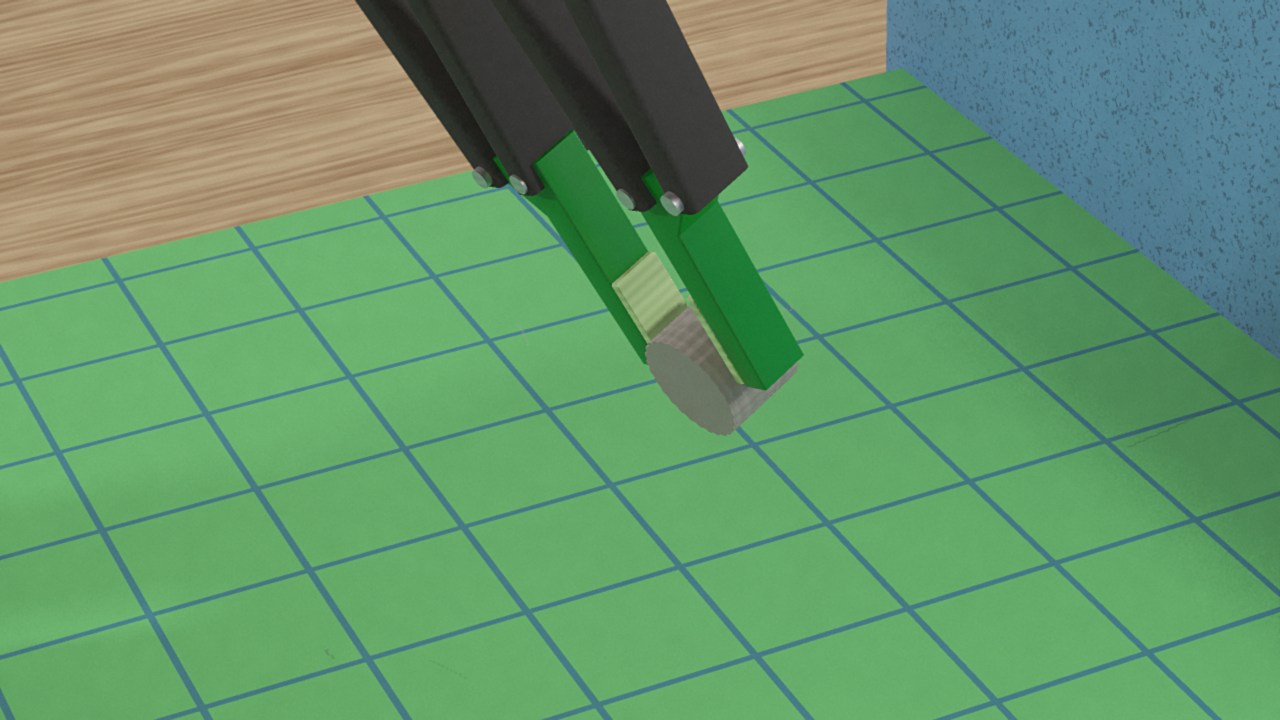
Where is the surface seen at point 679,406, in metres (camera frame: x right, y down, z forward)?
(0.008, 0.009, 0.606)

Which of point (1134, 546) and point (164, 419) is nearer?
point (1134, 546)

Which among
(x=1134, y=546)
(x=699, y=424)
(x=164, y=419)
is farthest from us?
(x=164, y=419)

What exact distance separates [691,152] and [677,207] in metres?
0.011

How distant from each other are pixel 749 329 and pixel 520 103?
6.3 cm

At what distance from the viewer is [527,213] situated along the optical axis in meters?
0.991

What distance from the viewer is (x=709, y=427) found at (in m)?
0.602

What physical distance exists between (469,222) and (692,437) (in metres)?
0.153

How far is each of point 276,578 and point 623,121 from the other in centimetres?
29.8

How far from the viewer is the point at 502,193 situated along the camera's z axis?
39.53 inches

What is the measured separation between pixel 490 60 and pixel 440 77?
0.020 metres

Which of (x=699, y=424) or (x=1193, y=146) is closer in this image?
(x=699, y=424)

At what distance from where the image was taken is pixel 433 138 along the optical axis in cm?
285.2

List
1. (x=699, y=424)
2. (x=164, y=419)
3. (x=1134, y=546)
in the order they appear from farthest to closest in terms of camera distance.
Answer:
(x=164, y=419)
(x=1134, y=546)
(x=699, y=424)

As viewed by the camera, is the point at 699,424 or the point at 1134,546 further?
the point at 1134,546

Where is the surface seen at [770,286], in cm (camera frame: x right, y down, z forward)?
(4.1, -2.3, 94.5)

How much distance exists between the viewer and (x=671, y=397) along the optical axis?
1.987ft

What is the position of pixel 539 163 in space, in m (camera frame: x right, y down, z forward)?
(-0.020, -0.039, 0.588)

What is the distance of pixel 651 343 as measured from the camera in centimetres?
59.5

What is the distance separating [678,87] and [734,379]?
7.4 centimetres

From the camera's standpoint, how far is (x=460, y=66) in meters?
0.575

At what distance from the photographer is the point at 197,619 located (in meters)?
0.801

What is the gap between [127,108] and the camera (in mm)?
2927
